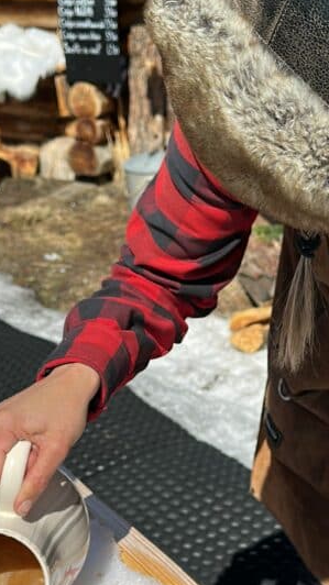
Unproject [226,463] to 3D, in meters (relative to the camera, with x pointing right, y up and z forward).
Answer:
(0.20, -0.56, 2.86)

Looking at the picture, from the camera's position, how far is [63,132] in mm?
6875

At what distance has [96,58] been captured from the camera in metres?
6.07

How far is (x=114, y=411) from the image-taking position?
3.27 m

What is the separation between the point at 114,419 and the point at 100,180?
3.77 meters

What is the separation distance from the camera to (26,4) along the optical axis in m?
6.49

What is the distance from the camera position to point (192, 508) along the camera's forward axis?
2596 millimetres

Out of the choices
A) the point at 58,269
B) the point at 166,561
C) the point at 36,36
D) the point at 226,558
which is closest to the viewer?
the point at 166,561

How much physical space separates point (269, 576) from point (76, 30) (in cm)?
458

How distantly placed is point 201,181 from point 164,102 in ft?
16.3

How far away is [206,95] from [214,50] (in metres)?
0.05

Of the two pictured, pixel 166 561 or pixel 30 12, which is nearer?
pixel 166 561

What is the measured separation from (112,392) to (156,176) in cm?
38

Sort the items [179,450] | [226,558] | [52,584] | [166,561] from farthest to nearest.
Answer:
[179,450] → [226,558] → [166,561] → [52,584]

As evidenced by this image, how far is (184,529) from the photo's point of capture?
2.51 m

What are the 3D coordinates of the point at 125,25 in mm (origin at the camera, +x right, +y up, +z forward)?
(-259, 1803, 6062)

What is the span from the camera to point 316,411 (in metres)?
1.46

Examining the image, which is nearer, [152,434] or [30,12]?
[152,434]

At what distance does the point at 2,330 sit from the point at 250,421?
119 cm

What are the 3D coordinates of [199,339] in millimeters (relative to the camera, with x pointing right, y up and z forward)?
(174, -231, 4347)

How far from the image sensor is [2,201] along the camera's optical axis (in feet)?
21.4

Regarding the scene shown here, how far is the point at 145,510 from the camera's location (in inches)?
101

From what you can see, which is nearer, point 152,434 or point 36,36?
point 152,434
